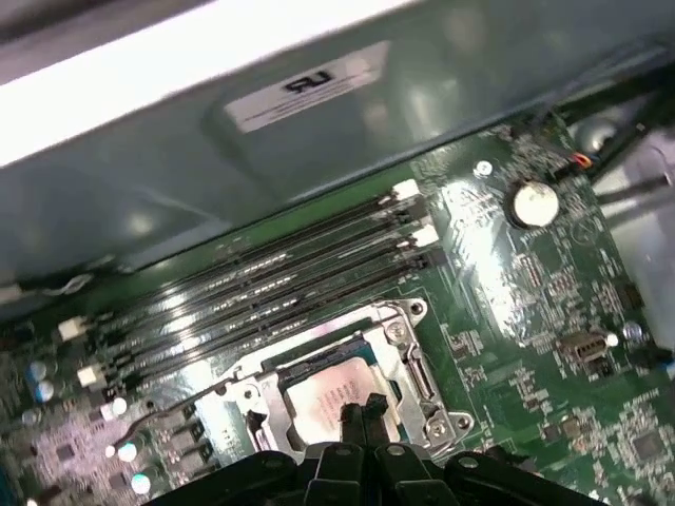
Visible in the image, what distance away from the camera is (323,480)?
0.304 feet

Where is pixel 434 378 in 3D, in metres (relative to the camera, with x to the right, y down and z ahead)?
(0.044, 0.055, 0.189)

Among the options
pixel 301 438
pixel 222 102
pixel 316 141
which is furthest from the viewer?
pixel 301 438

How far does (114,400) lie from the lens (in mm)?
177

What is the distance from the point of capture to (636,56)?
0.582 feet

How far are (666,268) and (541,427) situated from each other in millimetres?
102

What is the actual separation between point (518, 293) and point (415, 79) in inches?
5.04

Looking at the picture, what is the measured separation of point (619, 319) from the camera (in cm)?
19.2

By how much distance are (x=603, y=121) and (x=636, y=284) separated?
0.272 ft

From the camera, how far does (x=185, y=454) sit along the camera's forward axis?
181mm

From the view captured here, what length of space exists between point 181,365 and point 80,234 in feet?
0.294

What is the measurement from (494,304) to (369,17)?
155 mm

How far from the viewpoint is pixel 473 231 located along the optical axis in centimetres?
19.0

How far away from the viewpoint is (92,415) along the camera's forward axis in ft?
0.609

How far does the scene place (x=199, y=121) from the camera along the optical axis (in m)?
0.073

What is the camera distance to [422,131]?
0.509 feet

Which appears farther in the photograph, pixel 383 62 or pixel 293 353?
pixel 293 353

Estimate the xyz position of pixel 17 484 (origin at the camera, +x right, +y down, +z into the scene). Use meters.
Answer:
(-0.142, 0.101, 0.185)

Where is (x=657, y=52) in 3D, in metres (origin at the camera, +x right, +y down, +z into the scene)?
(0.143, -0.092, 0.184)

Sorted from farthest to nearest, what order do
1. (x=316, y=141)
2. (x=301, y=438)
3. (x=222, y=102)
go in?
(x=301, y=438) → (x=316, y=141) → (x=222, y=102)

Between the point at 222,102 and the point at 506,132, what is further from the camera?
the point at 506,132

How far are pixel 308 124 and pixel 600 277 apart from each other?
16.4 centimetres

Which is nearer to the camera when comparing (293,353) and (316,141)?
(316,141)
